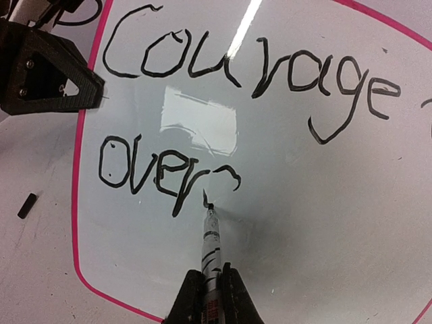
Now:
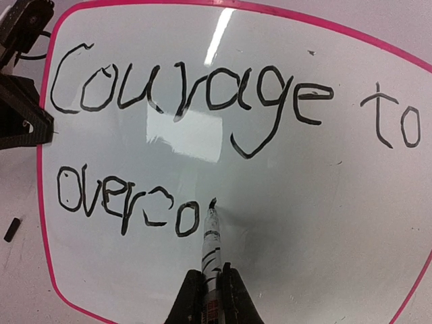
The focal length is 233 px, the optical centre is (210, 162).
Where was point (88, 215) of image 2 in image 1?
[133, 192]
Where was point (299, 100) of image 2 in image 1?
[372, 93]
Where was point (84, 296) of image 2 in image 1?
[110, 282]
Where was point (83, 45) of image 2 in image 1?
[149, 6]
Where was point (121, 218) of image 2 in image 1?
[175, 197]
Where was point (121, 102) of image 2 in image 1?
[193, 71]
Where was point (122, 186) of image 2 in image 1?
[182, 162]
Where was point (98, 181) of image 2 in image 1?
[153, 154]
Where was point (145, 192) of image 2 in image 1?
[209, 170]
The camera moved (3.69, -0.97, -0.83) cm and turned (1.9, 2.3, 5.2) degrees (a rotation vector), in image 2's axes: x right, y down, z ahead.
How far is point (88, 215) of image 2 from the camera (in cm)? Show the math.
In image 1: (133, 192)
Lens distortion: too large to triangulate
Depth by eye ≈ 15.6 cm
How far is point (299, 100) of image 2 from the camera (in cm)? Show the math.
In image 1: (372, 93)
Lens distortion: too large to triangulate
Depth by eye ≈ 12.5 cm
